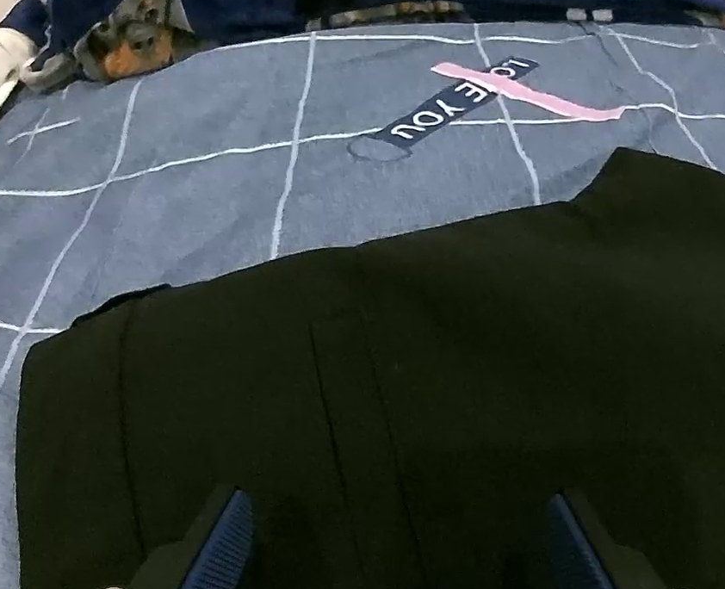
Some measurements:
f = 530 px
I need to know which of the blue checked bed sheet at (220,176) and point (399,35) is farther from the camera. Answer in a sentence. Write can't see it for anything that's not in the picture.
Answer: The more distant is point (399,35).
